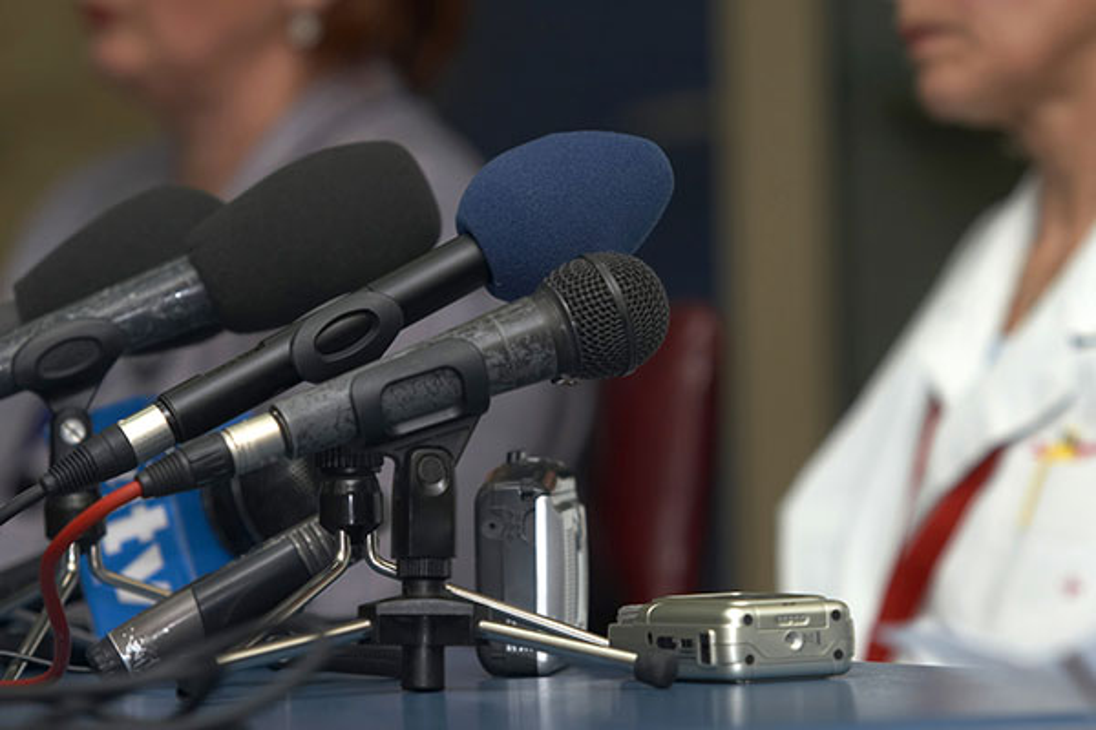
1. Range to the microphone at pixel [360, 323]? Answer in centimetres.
It's roughly 80.0 centimetres from the lens.
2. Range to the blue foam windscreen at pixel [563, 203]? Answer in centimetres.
It's roughly 84.7 centimetres from the lens.
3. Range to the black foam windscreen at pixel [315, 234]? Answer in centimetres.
It's roughly 86.1 centimetres from the lens.
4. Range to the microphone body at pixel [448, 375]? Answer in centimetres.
It's roughly 78.9 centimetres from the lens.
